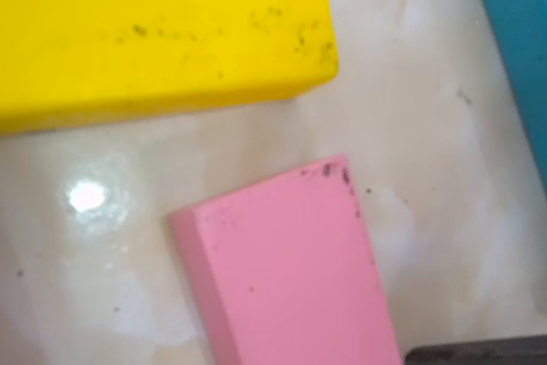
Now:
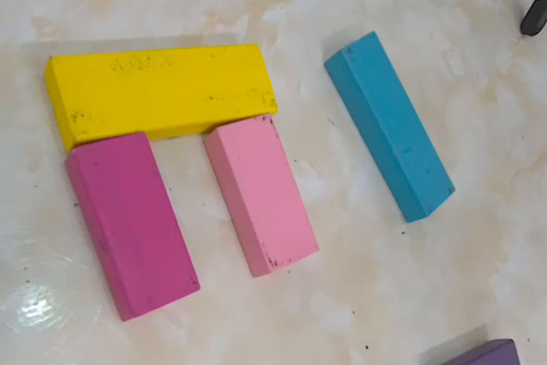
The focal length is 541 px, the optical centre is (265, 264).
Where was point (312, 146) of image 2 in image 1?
[413, 154]
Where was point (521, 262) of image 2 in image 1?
out of view
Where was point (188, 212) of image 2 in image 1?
[68, 334]
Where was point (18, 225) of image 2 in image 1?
out of view
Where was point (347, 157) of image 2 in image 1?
[488, 181]
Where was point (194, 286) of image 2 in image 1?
out of view
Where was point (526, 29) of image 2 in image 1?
out of view
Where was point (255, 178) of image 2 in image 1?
[249, 268]
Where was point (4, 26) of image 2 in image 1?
out of view
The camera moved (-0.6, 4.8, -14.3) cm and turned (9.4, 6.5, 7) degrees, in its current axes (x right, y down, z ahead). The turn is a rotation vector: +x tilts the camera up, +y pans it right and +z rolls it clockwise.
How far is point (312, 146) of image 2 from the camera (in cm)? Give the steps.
In image 1: (413, 154)
Lens distortion: small, but non-square pixels can throw off triangulation
Depth by eye ~ 26.0 cm
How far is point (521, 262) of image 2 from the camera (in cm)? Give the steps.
In image 1: out of view, so can't triangulate
Depth by eye ~ 33.0 cm
